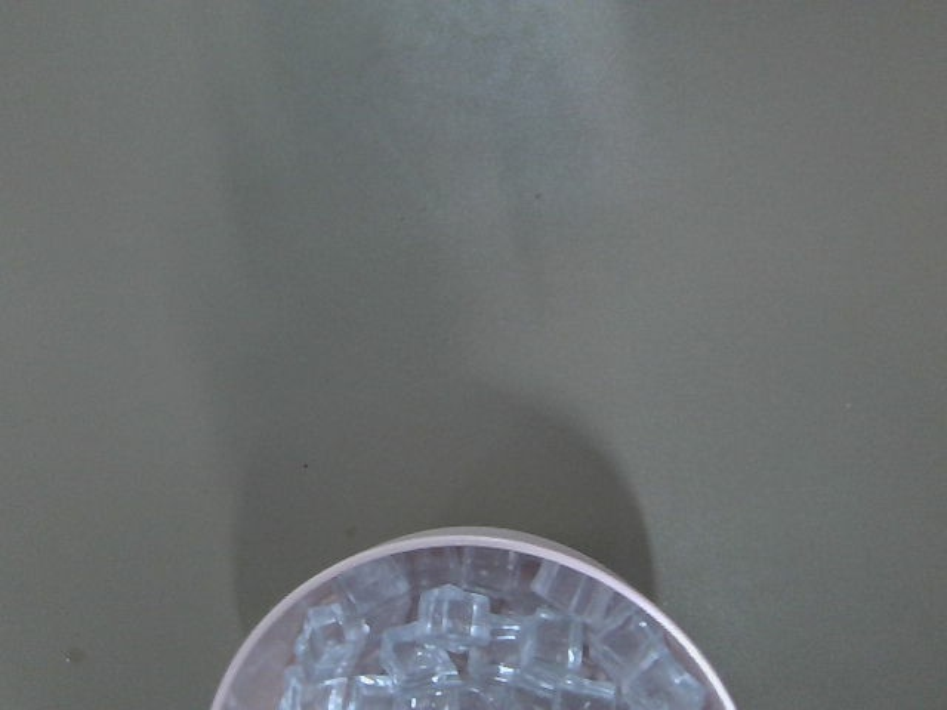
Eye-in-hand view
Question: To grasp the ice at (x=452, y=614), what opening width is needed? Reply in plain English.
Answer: The physical width of the ice at (x=452, y=614) comes out to 1.1 in.

